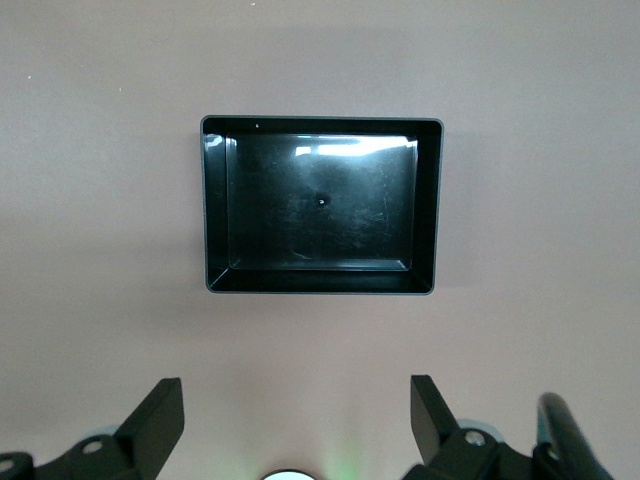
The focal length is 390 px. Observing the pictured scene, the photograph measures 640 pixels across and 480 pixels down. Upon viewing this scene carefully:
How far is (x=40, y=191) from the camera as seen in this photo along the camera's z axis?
62.4 cm

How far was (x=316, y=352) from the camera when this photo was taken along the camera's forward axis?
0.672 metres

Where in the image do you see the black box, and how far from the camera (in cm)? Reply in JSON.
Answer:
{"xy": [320, 209], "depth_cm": 63.0}

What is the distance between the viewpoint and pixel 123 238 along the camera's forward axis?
2.096 feet

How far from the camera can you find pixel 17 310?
659mm

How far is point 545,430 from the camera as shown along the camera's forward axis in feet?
0.548

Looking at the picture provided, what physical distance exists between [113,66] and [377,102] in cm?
41.2

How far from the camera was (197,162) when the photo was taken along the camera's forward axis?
61.9 cm

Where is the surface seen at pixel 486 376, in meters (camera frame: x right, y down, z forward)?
(0.289, 0.238, 0.678)

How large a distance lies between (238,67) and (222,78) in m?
0.030

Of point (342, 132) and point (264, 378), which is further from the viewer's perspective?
point (264, 378)

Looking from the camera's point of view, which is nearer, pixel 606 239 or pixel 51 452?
pixel 606 239

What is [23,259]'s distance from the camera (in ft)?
2.110

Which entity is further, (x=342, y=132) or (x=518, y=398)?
(x=518, y=398)

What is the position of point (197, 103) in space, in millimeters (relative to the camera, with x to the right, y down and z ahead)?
(-196, -216, 602)

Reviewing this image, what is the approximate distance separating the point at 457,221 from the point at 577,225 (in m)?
0.200

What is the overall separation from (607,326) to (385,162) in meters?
0.480

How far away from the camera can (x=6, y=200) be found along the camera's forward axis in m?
0.626
